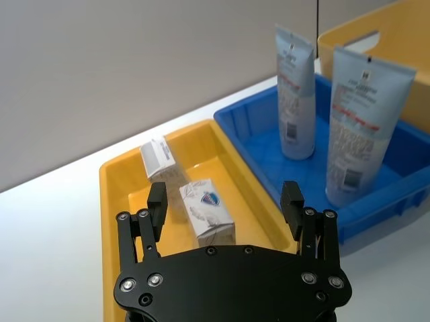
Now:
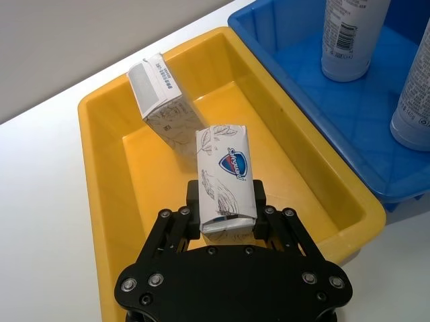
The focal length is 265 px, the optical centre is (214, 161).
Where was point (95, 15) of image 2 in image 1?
[118, 105]
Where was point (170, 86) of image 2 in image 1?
[168, 158]
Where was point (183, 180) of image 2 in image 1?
[172, 228]
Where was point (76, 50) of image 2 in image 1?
[100, 128]
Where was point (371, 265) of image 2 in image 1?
hidden
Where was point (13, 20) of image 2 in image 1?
[61, 107]
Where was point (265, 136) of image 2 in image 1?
[237, 197]
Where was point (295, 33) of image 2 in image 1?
[263, 125]
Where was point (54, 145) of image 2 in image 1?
[71, 199]
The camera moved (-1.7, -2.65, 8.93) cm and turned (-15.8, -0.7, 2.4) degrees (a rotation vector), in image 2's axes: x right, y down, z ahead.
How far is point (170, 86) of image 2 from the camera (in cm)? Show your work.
In image 1: (168, 158)
Lens distortion: small
Without the rotation = (168, 158) rotated by (15.8, 0.7, -2.4) degrees = (168, 85)
Parallax in x = 168 - 170 = -2 px, too small to triangulate
Depth by eye ~ 16.0 cm
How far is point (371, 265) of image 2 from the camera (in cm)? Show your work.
In image 1: hidden, so can't triangulate
Depth by eye ~ 19.7 cm
